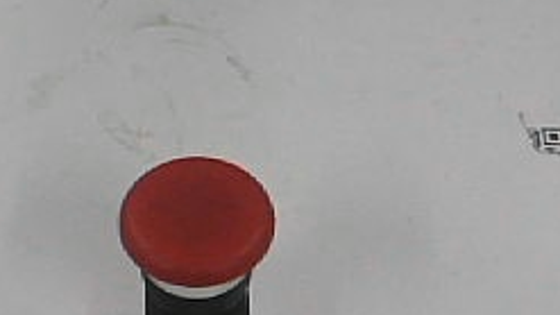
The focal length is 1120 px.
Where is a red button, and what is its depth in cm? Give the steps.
Position in the image: (196, 220)
Edge pixels: (121, 222), (273, 222)
Size in pixels = 273 - 121 = 152 px
Actual size ≈ 3.7 cm
Depth = focal length · actual size / size in pixels = 1120 · 3.7 / 152 = 27.3 cm
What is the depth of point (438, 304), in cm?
35.2
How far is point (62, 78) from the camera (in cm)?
39.3
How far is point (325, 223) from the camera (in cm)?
36.7
